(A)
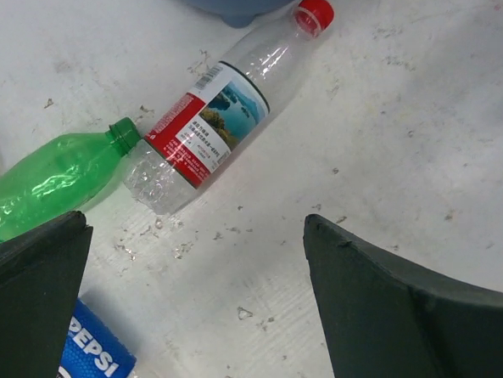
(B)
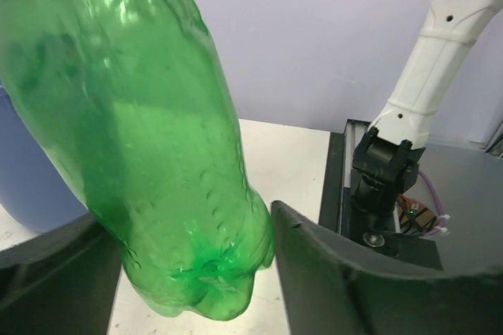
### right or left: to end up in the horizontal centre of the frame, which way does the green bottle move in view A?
Right

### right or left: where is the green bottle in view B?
Left

